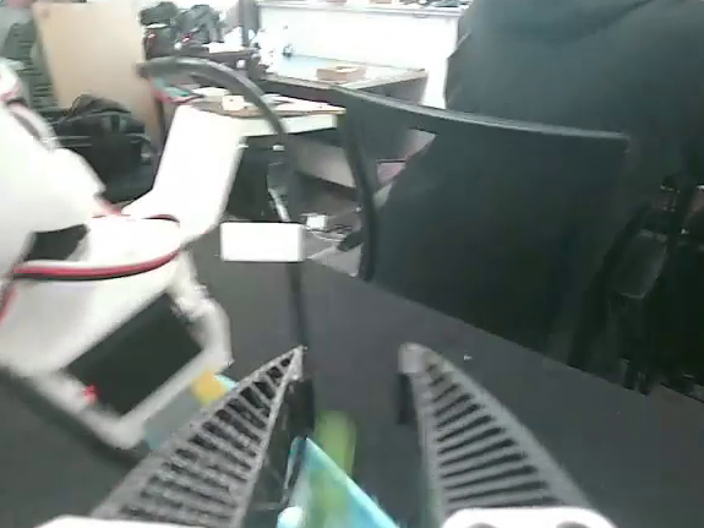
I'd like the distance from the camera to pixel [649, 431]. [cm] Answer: 42.0
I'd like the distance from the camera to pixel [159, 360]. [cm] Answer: 15.1
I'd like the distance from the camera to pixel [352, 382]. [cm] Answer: 47.4
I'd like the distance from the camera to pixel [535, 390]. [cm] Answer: 46.2
